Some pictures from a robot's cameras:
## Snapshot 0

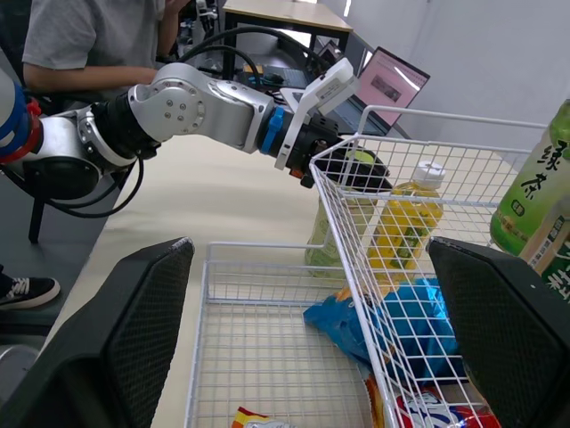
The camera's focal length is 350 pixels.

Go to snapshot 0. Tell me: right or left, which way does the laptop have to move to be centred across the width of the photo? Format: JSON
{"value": "left"}

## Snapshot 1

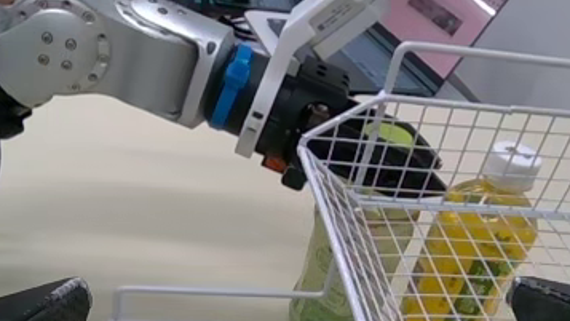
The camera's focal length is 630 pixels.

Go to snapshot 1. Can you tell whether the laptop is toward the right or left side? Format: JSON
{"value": "right"}

